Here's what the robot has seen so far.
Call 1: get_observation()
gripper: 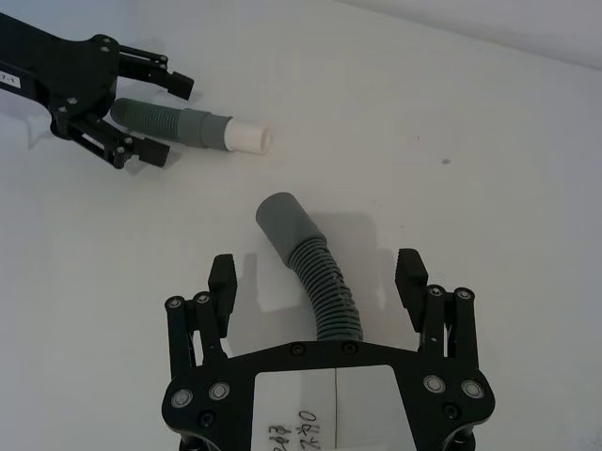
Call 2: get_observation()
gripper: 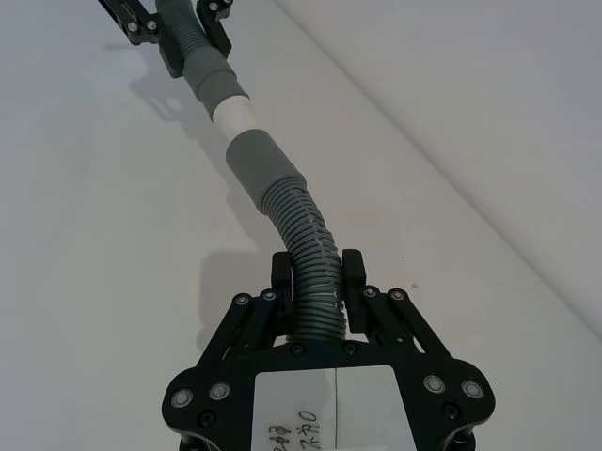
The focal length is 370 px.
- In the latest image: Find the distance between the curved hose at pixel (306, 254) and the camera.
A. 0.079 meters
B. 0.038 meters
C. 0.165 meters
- C
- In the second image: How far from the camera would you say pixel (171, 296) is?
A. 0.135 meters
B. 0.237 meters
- B
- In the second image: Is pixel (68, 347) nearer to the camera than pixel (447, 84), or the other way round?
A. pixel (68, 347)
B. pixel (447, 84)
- A
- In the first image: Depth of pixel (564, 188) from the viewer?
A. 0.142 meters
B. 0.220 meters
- B
